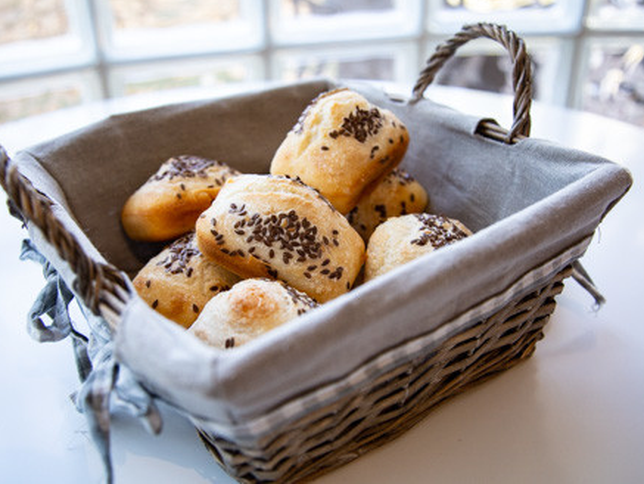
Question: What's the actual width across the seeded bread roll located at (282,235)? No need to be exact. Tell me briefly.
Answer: roughly 5 cm

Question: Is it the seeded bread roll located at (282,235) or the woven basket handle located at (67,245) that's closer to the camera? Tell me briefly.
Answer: The woven basket handle, it seems.

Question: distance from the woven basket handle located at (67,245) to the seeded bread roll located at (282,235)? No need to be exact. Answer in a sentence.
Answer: The distance is about 13 cm.

